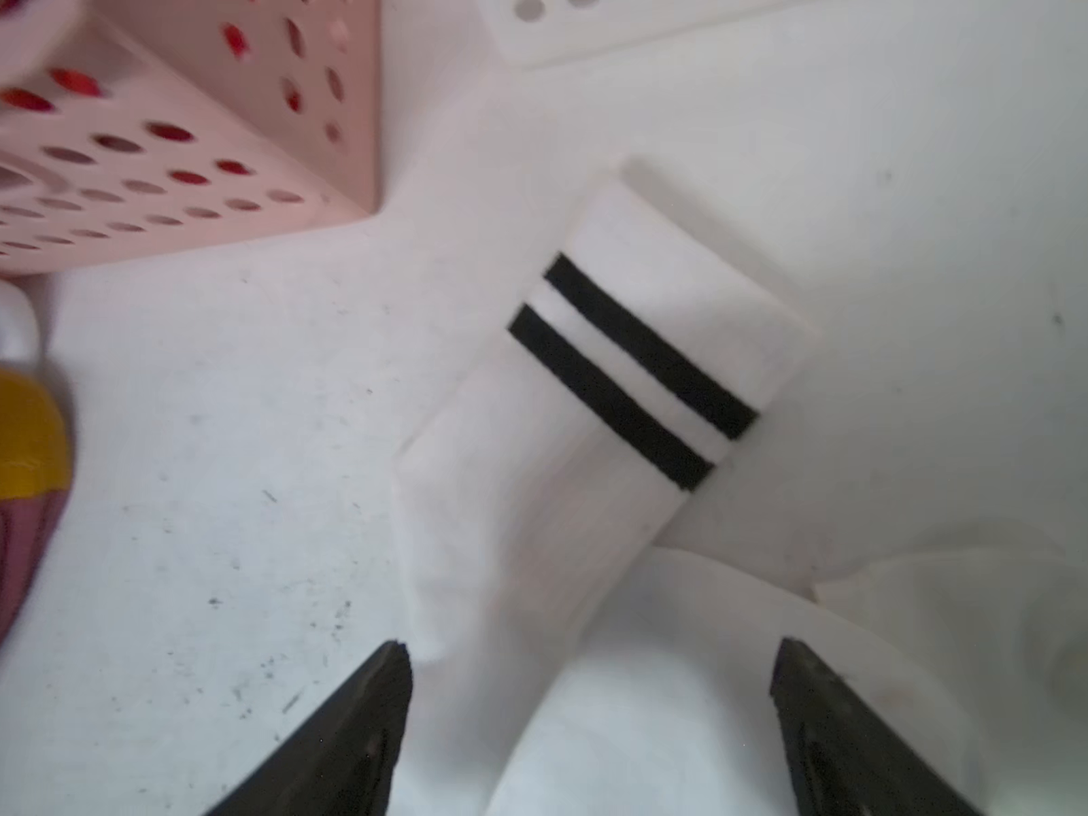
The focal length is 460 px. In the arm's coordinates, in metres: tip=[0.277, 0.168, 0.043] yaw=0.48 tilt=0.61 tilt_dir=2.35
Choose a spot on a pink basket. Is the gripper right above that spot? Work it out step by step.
Pink basket: at (140, 126)
Going straight down, the gripper lands at: (613, 616)
Gap right in the picture ≈ -0.095 m
Gap up in the picture ≈ 0.106 m
Picture right, in the arm's axes = (cos(yaw), sin(yaw)) = (cos(0.48), sin(0.48)) = (0.887, 0.462)
Picture up, in the arm's axes = (-sin(yaw), cos(yaw)) = (-0.462, 0.887)
Move = gap right × picture right + gap up × picture up = -0.095 × (0.887, 0.462) + 0.106 × (-0.462, 0.887) = (-0.133, 0.050) m
Goal = tip + move = (0.277, 0.168) + (-0.133, 0.050) = (0.144, 0.218) m
Length of the move = √((-0.133)² + 0.050²) = 0.142 m
Lined up (within 0.02 m)? 0.142 ≥ 0.02, so no
